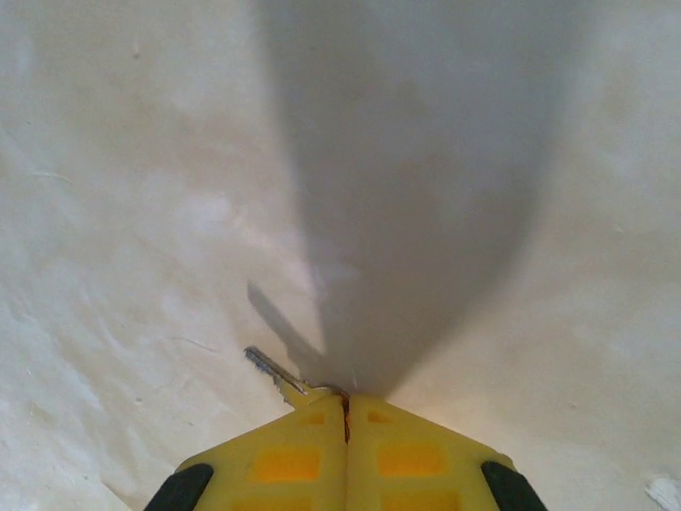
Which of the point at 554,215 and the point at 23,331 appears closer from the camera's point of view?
the point at 554,215

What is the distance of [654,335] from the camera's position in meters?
0.073

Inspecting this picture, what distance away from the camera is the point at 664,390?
0.247 feet

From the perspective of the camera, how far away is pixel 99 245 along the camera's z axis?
10.3 centimetres

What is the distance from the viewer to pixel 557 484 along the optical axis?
87 millimetres

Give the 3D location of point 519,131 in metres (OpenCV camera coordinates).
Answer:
(0.030, -0.022, 0.071)

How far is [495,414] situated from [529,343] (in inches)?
0.69

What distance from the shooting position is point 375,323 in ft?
0.289

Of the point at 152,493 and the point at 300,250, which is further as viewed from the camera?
the point at 152,493

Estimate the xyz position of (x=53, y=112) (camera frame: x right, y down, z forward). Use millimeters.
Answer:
(-67, -34, 96)

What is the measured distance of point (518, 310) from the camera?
0.079 meters

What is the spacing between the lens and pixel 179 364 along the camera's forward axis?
0.107 metres

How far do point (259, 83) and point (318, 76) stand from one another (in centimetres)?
1.2

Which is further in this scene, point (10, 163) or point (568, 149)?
point (10, 163)

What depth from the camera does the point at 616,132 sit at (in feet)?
0.219

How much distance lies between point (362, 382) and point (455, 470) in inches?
1.33

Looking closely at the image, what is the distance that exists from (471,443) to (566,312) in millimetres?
30
